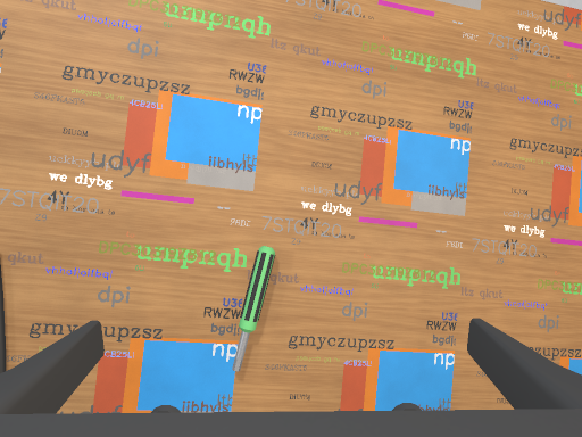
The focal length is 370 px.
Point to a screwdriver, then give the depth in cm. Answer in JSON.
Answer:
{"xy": [254, 299], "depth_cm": 30.0}

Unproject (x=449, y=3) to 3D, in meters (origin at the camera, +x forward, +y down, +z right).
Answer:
(0.357, -0.204, 0.151)

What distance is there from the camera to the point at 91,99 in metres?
0.296

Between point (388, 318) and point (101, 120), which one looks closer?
point (101, 120)

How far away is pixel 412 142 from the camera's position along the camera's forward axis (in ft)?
1.133

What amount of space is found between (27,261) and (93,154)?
0.095 metres

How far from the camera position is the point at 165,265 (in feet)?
0.993

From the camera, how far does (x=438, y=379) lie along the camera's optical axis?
343 mm

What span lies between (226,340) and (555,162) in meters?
0.359

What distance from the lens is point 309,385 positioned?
321 mm

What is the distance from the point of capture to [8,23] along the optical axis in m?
0.287

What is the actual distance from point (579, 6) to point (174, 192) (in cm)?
164.4

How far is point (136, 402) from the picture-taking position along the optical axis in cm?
29.6

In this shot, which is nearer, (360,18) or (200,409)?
(200,409)

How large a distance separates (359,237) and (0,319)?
0.286 m

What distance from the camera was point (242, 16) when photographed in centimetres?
32.0

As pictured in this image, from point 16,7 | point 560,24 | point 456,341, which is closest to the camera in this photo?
point 16,7

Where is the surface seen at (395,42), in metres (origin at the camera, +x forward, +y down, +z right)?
(0.345, -0.162, 0.096)
